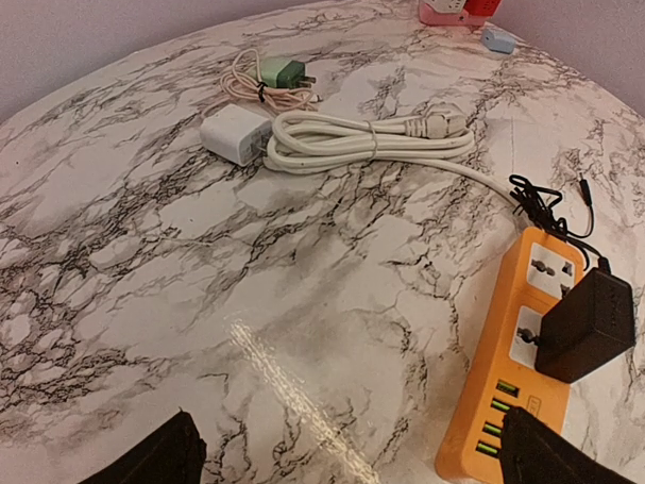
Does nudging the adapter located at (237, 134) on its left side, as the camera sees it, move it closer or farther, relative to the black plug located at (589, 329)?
closer
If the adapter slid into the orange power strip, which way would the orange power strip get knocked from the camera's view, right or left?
right
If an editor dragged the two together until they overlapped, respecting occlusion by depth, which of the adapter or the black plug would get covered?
the adapter
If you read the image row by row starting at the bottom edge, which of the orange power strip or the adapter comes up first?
the orange power strip
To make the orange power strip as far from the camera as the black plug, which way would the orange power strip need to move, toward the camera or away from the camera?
toward the camera
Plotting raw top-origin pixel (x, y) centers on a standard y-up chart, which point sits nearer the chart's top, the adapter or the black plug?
the black plug
